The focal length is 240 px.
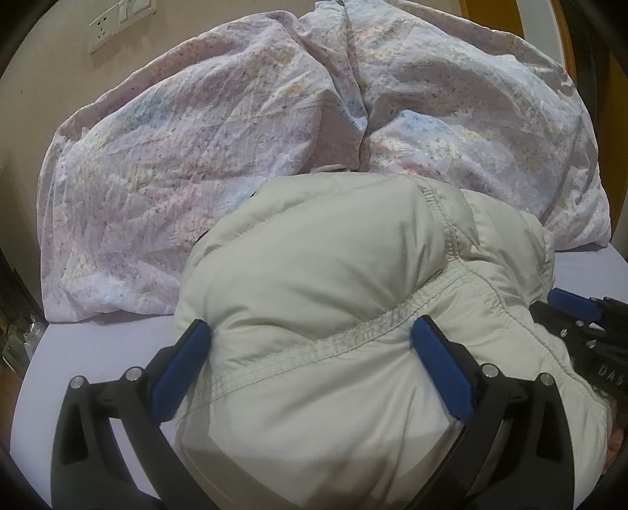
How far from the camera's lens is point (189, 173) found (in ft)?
0.649

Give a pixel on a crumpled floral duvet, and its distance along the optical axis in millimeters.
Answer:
(235, 137), 201 millimeters

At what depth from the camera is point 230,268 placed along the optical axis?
0.364 feet

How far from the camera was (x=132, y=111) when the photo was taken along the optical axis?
0.566 feet

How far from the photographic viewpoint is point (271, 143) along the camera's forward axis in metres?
0.206

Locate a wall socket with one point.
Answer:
(104, 25)

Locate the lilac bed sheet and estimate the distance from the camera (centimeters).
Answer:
(117, 337), 20.7 centimeters

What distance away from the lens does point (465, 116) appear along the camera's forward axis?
19.9 centimetres

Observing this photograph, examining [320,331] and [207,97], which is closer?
[320,331]

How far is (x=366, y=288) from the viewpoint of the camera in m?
0.105

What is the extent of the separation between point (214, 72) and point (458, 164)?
0.261 metres

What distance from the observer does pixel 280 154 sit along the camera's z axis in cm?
20.8

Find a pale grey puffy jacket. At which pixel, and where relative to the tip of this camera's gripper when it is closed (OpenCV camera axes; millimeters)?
[314,255], offset (1, -35, -24)

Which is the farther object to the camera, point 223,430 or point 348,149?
point 348,149

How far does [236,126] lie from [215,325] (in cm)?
18.4

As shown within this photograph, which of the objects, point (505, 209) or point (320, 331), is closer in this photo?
point (320, 331)

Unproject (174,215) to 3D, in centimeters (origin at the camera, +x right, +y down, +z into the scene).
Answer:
(-13.1, -3.9, 20.1)

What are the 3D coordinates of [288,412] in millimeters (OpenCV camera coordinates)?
(-10, 62, 81)

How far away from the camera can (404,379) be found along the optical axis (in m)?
0.090

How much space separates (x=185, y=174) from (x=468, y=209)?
0.238 metres

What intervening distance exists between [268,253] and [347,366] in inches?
2.40
